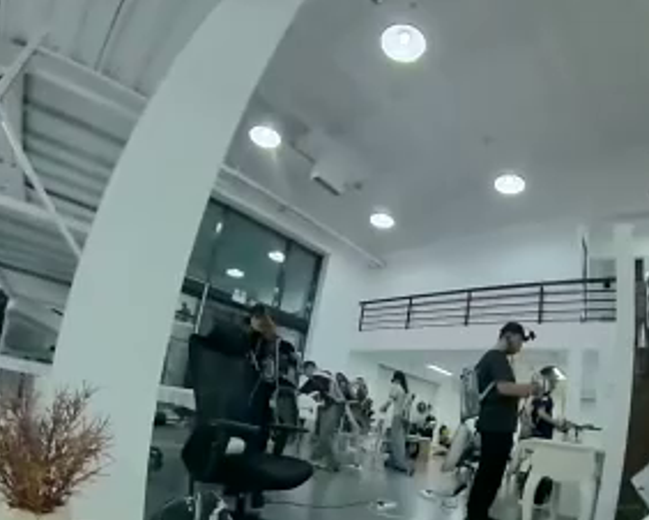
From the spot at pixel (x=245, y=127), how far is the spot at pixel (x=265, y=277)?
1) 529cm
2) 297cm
2

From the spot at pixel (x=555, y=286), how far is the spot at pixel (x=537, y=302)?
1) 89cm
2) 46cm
2

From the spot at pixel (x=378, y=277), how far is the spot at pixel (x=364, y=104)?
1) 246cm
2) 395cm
2

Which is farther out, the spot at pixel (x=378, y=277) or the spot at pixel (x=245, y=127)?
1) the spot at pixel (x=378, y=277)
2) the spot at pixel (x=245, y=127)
1

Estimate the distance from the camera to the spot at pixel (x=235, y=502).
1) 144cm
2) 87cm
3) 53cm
1

